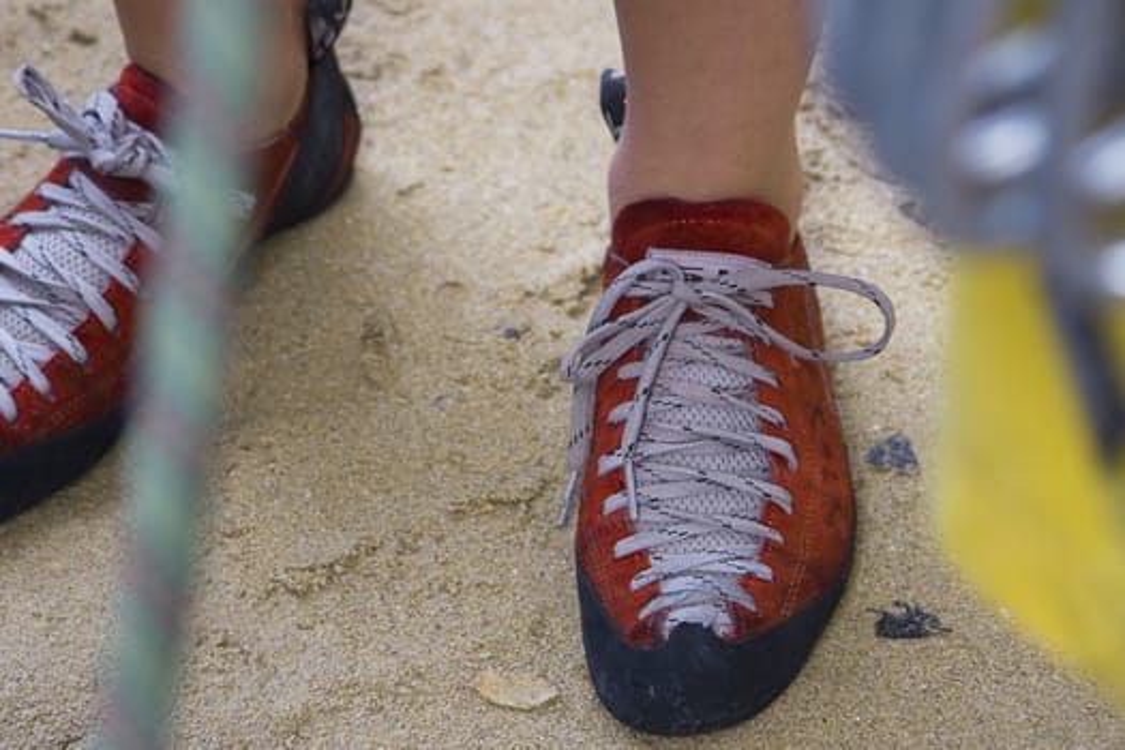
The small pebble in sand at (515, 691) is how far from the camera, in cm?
77.6 cm
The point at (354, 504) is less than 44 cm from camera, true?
nope
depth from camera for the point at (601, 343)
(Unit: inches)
32.4 in
